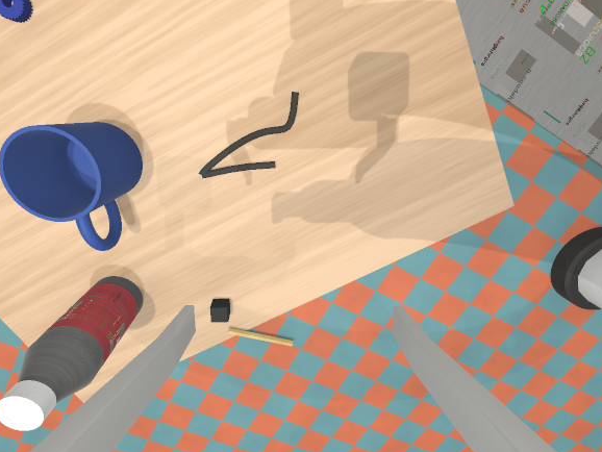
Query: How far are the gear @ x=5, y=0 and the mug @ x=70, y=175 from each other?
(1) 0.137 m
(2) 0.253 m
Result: (1)
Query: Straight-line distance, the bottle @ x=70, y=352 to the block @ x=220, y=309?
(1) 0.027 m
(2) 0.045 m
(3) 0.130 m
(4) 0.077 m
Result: (3)
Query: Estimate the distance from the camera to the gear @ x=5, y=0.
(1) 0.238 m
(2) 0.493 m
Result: (1)
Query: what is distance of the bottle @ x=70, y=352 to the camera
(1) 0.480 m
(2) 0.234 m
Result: (2)
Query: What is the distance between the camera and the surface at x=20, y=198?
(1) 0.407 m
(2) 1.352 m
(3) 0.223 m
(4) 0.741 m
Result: (3)
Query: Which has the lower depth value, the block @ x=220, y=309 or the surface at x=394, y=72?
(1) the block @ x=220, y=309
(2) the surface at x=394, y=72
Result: (2)
